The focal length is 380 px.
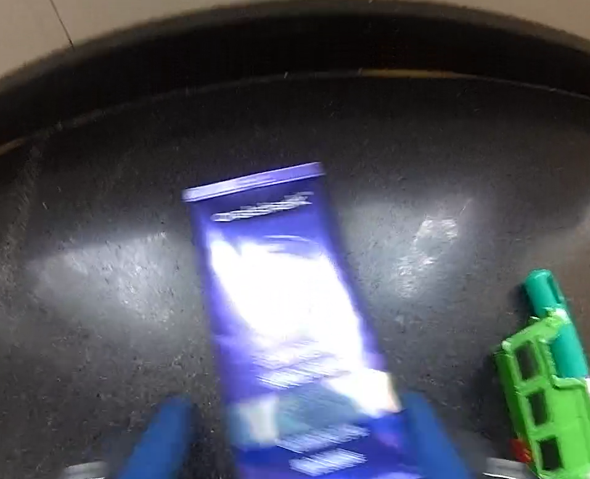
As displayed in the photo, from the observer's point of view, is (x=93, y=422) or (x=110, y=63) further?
(x=110, y=63)

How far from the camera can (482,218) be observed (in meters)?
0.156

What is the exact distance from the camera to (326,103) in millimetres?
187

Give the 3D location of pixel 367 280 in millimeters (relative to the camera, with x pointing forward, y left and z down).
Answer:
(143, -28, 15)

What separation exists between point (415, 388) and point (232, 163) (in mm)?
122

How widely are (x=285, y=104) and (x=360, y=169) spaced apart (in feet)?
0.178

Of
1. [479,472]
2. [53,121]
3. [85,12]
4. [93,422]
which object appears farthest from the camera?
[53,121]

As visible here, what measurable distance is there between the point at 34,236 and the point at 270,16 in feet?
0.515

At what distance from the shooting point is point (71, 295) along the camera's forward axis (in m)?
0.141

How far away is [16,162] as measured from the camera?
0.591 feet

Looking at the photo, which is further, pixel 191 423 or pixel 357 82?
pixel 357 82

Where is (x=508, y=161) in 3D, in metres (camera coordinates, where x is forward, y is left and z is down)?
(0.173, -0.110, -0.045)

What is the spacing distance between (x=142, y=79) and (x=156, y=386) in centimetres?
15.5

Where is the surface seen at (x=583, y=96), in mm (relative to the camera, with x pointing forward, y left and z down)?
(209, -212, -118)

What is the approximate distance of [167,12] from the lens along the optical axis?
0.530ft

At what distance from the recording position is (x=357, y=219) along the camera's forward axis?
0.510 ft

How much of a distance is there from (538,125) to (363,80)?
4.28 inches

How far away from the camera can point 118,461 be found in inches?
3.04

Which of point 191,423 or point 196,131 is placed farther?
point 196,131

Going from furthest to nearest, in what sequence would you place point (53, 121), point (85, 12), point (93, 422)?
point (53, 121), point (85, 12), point (93, 422)

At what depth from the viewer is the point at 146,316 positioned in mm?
137

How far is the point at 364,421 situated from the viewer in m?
0.111

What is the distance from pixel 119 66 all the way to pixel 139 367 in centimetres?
15.0
